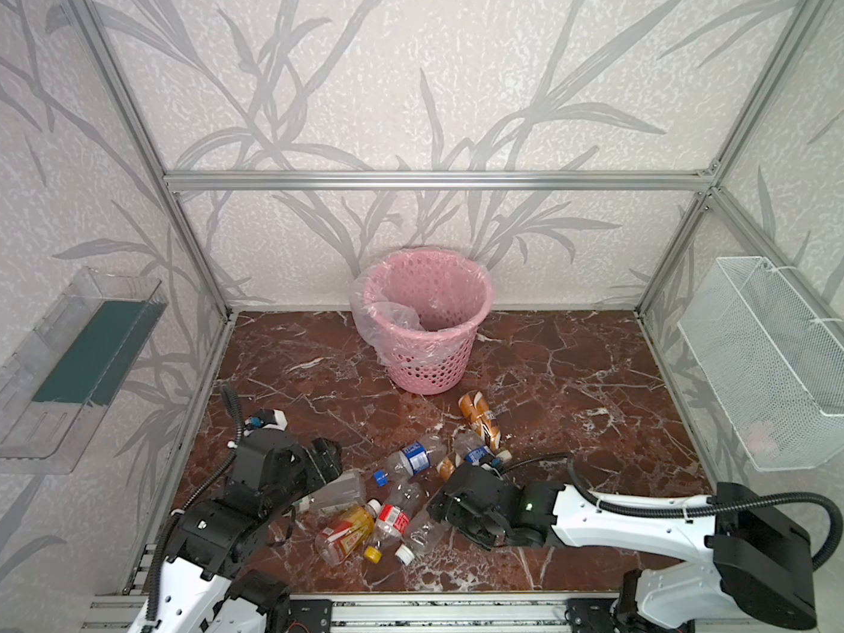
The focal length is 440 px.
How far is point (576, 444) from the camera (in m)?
0.98
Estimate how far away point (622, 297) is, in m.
1.27
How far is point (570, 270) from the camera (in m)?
1.21
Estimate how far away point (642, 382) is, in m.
1.09
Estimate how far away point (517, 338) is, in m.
1.18
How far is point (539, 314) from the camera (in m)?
1.25
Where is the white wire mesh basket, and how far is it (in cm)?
(769, 391), 81.7 cm
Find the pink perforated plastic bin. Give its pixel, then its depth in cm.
(424, 308), 111.0 cm
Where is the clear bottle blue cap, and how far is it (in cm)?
(417, 457), 89.4 cm
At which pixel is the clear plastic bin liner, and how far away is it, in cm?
(408, 303), 108.7 cm
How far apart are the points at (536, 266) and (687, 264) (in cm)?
36.6
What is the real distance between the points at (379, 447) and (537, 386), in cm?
41.3
